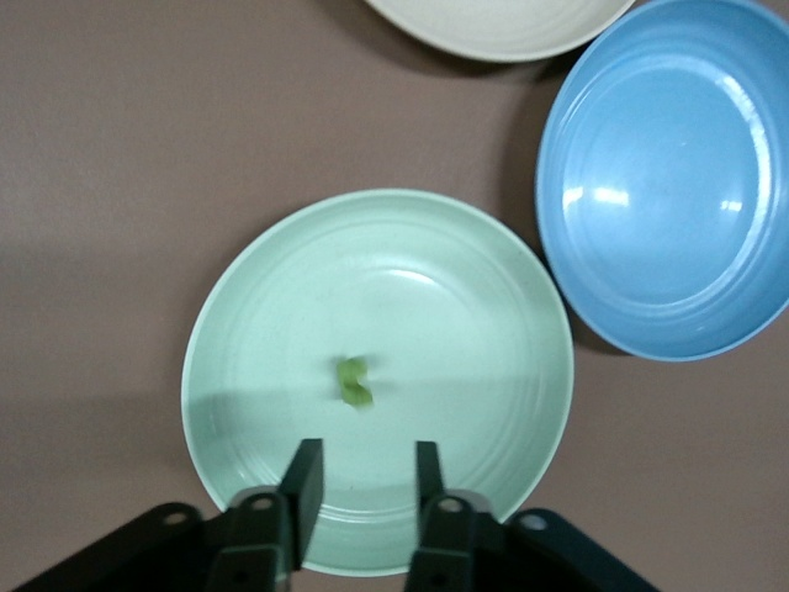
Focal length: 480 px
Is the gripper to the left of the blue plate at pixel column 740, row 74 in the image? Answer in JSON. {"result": true}
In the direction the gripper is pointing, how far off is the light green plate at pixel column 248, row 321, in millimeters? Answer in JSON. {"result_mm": 68}
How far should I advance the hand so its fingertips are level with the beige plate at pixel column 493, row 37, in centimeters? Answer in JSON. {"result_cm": 8.8}
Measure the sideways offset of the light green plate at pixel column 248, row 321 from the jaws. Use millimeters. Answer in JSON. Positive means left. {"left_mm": 61}
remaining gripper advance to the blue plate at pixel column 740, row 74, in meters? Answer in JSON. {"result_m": 0.117}
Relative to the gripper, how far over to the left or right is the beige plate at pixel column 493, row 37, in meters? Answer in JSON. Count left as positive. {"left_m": -0.057}
